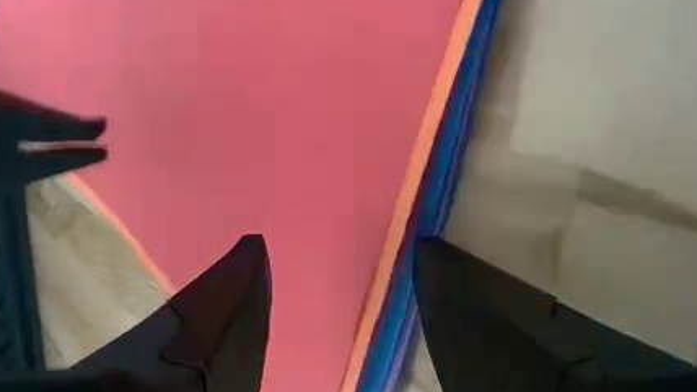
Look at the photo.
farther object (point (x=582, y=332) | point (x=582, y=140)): point (x=582, y=140)
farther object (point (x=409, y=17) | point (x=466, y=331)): point (x=409, y=17)
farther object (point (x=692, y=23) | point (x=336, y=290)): point (x=336, y=290)
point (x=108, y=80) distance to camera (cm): 21.5
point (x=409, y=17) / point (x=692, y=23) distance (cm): 5.0
